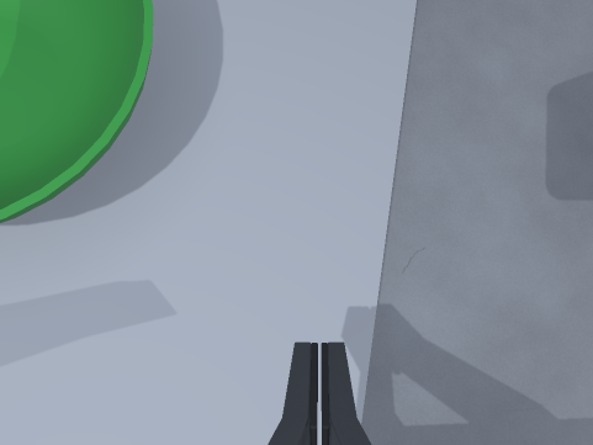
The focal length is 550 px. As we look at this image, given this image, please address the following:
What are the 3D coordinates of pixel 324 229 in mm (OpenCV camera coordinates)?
(12, 3, 222)

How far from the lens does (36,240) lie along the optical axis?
0.701 ft

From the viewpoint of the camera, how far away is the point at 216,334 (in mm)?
211

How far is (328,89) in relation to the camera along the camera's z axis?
0.773ft

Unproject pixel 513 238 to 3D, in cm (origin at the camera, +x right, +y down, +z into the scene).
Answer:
(9.2, 0.7, 23.0)

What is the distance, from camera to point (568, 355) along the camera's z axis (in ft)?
0.72

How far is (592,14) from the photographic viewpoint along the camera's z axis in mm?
256

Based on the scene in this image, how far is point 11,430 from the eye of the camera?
19.9cm

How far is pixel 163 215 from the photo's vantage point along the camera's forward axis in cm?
21.9

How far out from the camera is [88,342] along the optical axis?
0.21 metres

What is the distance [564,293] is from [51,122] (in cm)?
21.8

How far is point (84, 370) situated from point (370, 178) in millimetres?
131

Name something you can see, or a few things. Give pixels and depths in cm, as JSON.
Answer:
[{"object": "bowl", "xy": [27, 62], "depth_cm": 22.5}]
